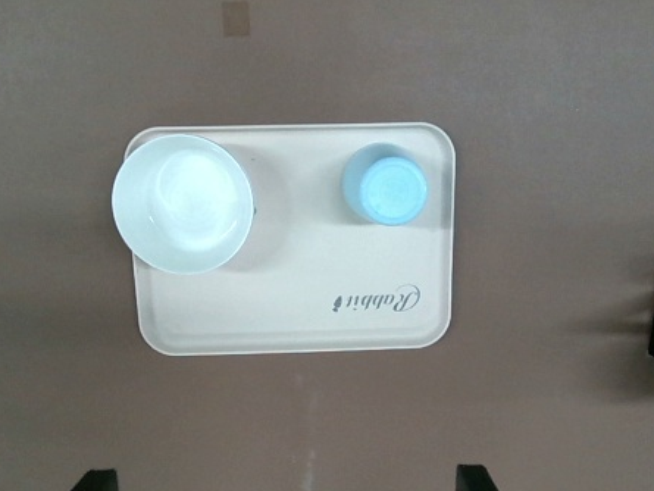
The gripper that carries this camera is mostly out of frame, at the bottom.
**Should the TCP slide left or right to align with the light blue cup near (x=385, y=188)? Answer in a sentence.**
To bring the tool in line with the light blue cup near (x=385, y=188), nudge it right.

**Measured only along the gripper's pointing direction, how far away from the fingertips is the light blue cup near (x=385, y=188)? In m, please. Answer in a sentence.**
Along the gripper's pointing direction, the light blue cup near (x=385, y=188) lies ahead of the fingertips by 0.303 meters.

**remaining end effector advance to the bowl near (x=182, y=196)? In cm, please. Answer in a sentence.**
Only counting the approach direction, the bowl near (x=182, y=196) is forward of the fingertip plane by 37.0 centimeters.

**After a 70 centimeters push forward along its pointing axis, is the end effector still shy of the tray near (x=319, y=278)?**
No

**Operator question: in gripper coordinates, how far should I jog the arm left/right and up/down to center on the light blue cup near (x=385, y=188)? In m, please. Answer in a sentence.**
Aligning the claw with the light blue cup near (x=385, y=188) in the tool frame takes 0.057 meters right and 0.095 meters up.

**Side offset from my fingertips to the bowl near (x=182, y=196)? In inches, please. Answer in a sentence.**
To line the gripper up with the bowl near (x=182, y=196), it needs to move 4.8 inches left.

